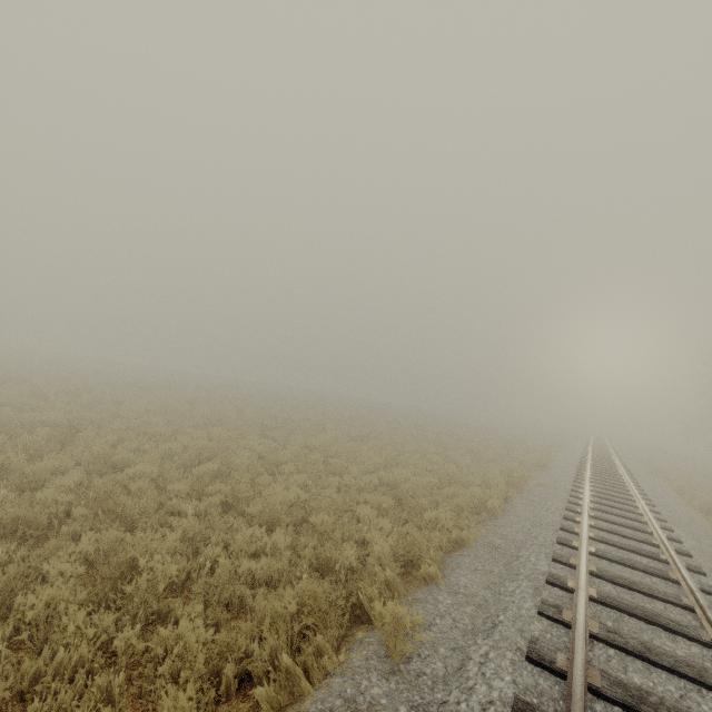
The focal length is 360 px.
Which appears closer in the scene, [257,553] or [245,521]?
[257,553]

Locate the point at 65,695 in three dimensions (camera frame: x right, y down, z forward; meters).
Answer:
(-2.70, 3.16, 3.31)

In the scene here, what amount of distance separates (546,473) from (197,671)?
56.1 ft

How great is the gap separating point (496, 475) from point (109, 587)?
13413mm

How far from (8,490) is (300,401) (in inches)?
1178

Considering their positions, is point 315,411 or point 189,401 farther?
point 315,411

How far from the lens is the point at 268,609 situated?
13.9 ft

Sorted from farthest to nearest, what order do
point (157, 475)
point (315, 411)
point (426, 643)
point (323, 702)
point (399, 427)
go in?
point (315, 411)
point (399, 427)
point (157, 475)
point (426, 643)
point (323, 702)

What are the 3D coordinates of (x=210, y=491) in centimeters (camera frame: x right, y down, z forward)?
(-326, 304, 800)

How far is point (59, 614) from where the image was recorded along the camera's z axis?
396cm

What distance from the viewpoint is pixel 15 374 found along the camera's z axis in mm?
21172

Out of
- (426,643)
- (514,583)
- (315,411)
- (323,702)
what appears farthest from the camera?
(315,411)

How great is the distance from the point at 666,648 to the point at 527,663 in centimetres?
220

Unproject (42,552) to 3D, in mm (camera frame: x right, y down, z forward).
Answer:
(-4398, 2758, 5000)

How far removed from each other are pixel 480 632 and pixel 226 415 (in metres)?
16.8

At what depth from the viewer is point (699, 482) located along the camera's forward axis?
22.4 metres

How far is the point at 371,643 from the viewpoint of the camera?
4074mm

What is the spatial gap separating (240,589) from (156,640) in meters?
1.26

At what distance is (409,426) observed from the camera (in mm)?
28719

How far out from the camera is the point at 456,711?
3182mm

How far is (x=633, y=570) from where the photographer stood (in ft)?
22.0

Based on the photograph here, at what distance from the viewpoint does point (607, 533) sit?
8664mm

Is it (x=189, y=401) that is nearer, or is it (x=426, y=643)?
(x=426, y=643)
